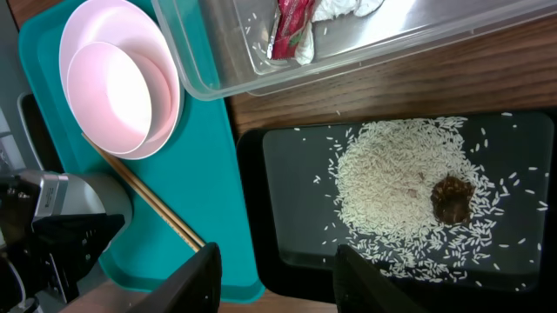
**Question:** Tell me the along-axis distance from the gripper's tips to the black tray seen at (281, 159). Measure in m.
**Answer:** 0.203

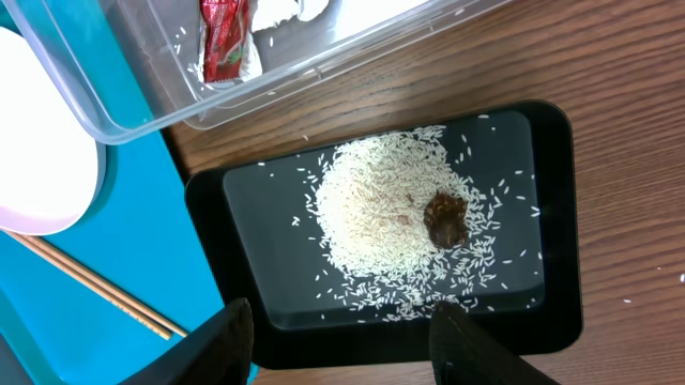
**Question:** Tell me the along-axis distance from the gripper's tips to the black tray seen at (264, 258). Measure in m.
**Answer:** 0.190

